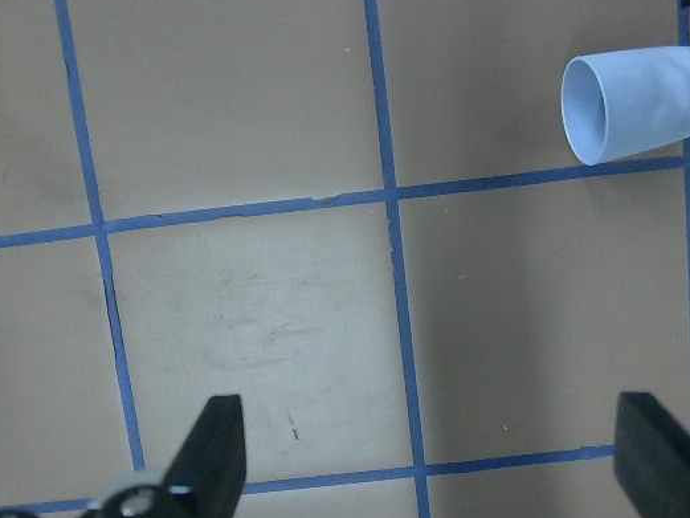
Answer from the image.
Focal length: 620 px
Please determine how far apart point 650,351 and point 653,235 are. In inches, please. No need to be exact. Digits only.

4

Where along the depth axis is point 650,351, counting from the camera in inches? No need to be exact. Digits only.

20

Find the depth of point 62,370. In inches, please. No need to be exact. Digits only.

21

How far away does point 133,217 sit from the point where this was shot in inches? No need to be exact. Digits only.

20

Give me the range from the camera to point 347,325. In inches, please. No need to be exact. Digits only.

20

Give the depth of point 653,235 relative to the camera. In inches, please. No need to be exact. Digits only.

19

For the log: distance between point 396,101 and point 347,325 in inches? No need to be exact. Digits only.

7

